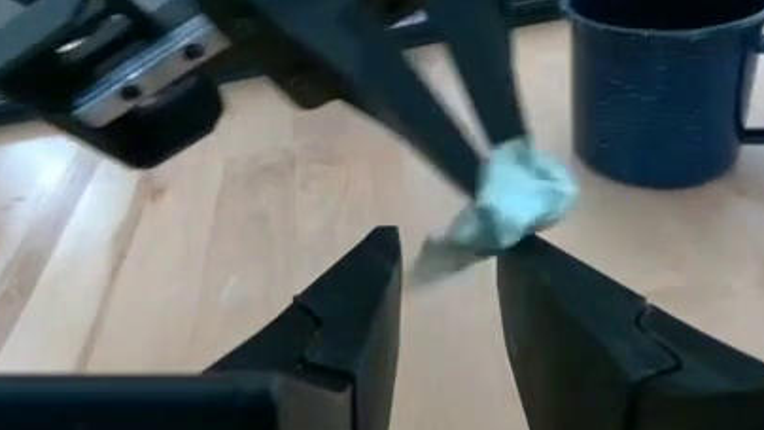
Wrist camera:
you're the gripper. is the black mug at (x=645, y=125) less than 0.3 m from your fingertips? Yes or no? yes
